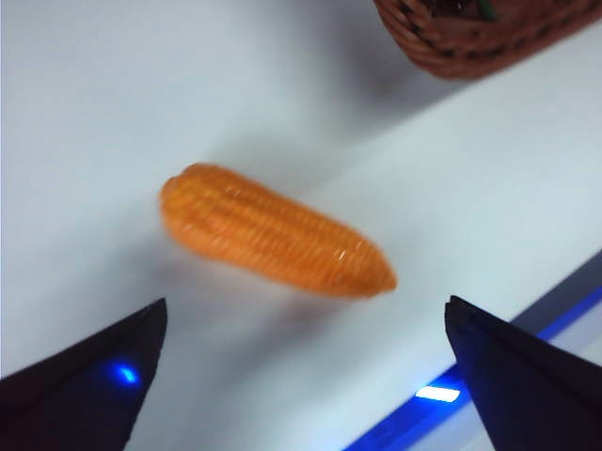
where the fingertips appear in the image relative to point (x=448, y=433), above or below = above
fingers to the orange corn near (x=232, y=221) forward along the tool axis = 8.6 cm
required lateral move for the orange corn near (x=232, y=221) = left
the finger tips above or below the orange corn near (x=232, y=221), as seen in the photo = below
